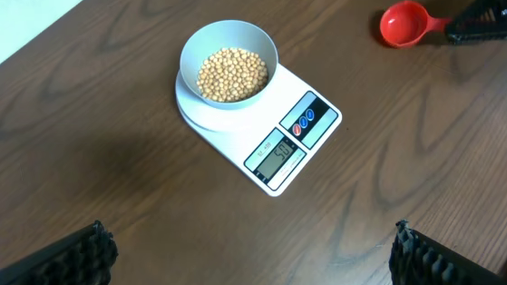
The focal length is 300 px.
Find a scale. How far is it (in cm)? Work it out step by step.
Location: (268, 135)
Edges: (216, 149), (286, 68)
Apparent size = √((286 − 216)² + (149 − 68)²) = 107 px
Physical size ≈ 15.5 cm
Depth = focal length × physical size ÷ apparent size = 300 × 15.5 ÷ 107 = 43.5 cm
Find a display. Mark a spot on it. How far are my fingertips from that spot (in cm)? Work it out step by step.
Where the fingertips would meet: at (250, 245), depth ≈ 9.5 cm
Display: at (281, 153), depth ≈ 39.2 cm
Ahead = object depth − fingertip depth = 39.2 − 9.5 = 29.7 cm
Right of the fingertips ≈ 3.8 cm
Down from the fingertips ≈ -1.7 cm
Distance = √(ahead² + right² + down²) = √(29.7² + 3.8² + (-1.7)²) = 30.0 cm
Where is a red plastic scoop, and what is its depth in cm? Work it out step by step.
Location: (408, 22)
Edges: (404, 1), (421, 37)
Apparent size = √((421 − 404)² + (37 − 1)²) = 40 px
Physical size ≈ 6.1 cm
Depth = focal length × physical size ÷ apparent size = 300 × 6.1 ÷ 40 = 45.8 cm
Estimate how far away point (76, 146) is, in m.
0.42
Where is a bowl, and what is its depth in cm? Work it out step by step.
Location: (227, 33)
Edges: (198, 96), (261, 29)
Apparent size = √((261 − 198)² + (96 − 29)²) = 92 px
Physical size ≈ 11.8 cm
Depth = focal length × physical size ÷ apparent size = 300 × 11.8 ÷ 92 = 38.5 cm
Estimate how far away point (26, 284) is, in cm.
6.2
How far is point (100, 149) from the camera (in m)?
0.42
